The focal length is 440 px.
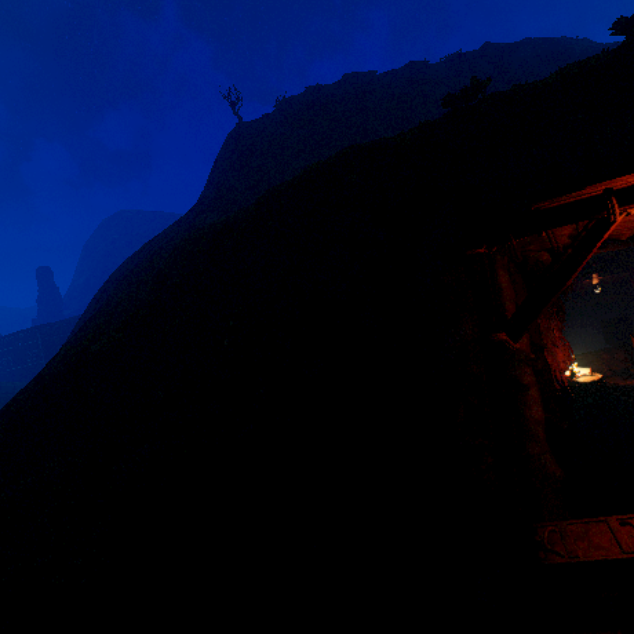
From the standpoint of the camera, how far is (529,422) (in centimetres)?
552

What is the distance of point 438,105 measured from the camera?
3191 cm

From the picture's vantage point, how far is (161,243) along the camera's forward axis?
29.6 meters

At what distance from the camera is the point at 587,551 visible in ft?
14.1

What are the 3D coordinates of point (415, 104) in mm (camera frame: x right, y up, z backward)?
(7558, 16351, -31835)

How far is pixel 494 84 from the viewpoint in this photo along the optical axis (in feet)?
108

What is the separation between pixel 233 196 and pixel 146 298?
59.5 feet

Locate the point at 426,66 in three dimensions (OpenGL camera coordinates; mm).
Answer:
(9381, 21456, -35171)

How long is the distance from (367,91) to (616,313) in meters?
24.4

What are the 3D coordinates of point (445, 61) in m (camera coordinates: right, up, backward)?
(11.13, 22.12, -35.31)

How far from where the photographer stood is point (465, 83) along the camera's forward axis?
3311 centimetres

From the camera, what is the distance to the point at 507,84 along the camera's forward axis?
32968mm

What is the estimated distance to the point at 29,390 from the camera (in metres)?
12.6

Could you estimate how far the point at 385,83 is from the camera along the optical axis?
33.9m
